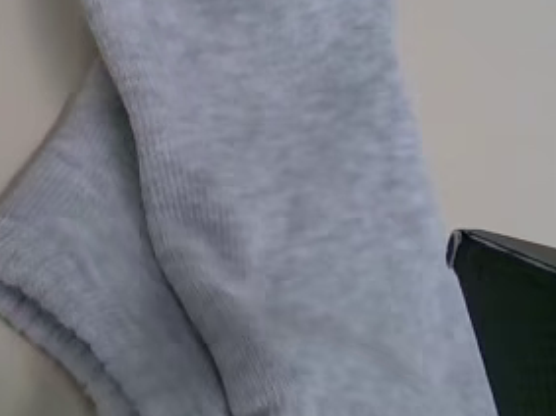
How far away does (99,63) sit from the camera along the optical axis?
172mm

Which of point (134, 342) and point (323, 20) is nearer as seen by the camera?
point (134, 342)

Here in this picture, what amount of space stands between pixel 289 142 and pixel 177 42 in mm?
35

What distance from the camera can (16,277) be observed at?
5.52 inches

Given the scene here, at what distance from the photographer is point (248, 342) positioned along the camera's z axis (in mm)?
143

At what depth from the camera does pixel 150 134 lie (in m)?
0.158

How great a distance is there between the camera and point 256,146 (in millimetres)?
175

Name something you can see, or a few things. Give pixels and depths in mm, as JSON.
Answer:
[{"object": "socks", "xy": [248, 226], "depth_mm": 160}]

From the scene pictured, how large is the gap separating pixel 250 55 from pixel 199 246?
0.191 ft

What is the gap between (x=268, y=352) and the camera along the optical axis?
14.2cm

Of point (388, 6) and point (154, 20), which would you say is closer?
point (154, 20)

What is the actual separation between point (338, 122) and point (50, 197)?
3.00 inches

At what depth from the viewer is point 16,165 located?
153 mm

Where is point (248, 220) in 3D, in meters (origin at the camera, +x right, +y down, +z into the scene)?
(-0.006, 0.003, 0.161)

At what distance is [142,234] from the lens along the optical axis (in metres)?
0.154

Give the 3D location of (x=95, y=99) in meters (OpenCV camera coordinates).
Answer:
(-0.040, -0.024, 0.166)

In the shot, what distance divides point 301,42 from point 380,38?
0.091ft

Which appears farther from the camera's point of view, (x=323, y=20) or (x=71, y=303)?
(x=323, y=20)
